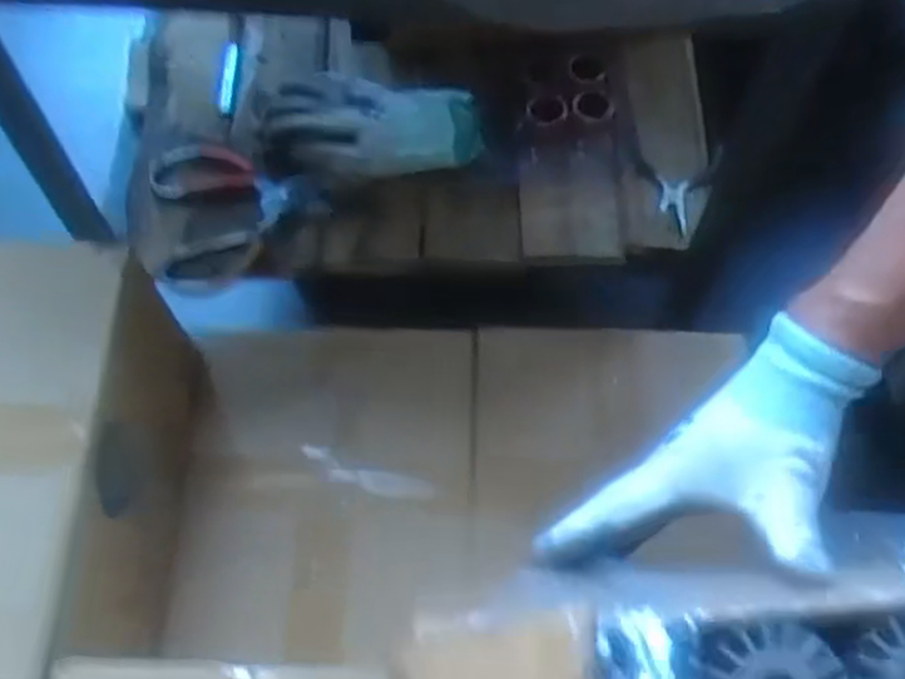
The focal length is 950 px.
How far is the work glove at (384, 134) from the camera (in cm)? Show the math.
Edge pixels: (261, 120), (483, 145)
Real size ~ 19.9 cm
Size in the image = sqrt((483 - 261)**2 + (145 - 120)**2) = 223 px
Distance = focal length * real size / size in the image = 950 * 19.9 / 223 = 84.8 cm
